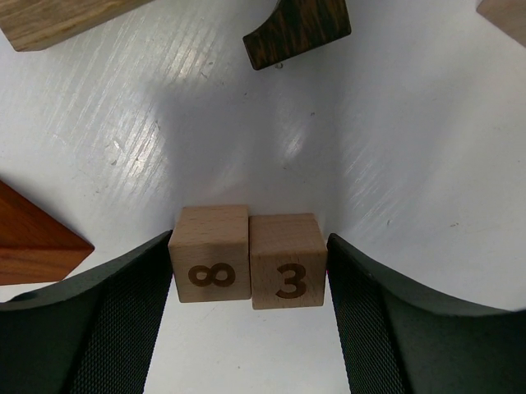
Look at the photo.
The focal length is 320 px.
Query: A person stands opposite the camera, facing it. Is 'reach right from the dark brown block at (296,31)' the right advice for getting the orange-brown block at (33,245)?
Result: Yes
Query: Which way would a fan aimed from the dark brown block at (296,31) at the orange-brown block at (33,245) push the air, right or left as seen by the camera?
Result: Left
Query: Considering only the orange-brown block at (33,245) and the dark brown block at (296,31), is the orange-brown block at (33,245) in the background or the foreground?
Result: The background
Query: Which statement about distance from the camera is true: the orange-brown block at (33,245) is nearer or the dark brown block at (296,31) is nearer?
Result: The dark brown block is nearer
